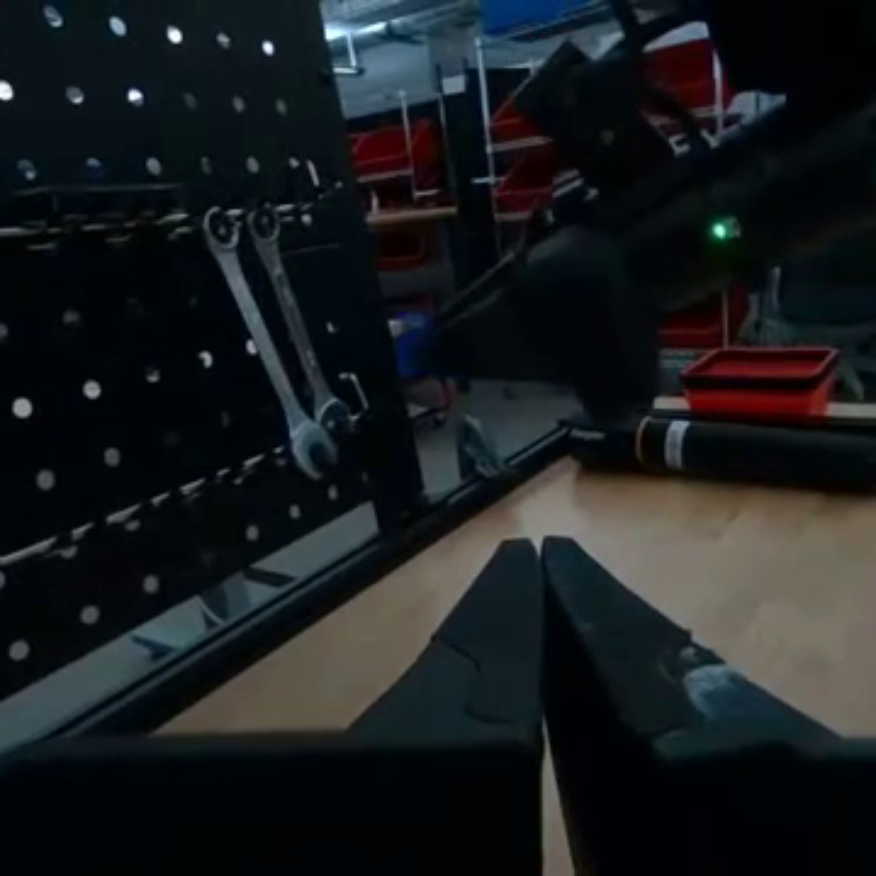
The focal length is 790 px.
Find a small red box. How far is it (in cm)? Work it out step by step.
Location: (745, 380)
Endpoints: (682, 383), (833, 383)
Apparent size = 833 - 682 = 151 px
True size ≈ 12.3 cm
Distance from the camera = focal length * true size / apparent size = 790 * 12.3 / 151 = 64.4 cm
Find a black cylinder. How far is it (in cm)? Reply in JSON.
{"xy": [743, 451], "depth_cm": 56.1}
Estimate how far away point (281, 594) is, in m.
0.434
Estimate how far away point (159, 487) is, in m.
0.380
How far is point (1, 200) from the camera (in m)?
0.322
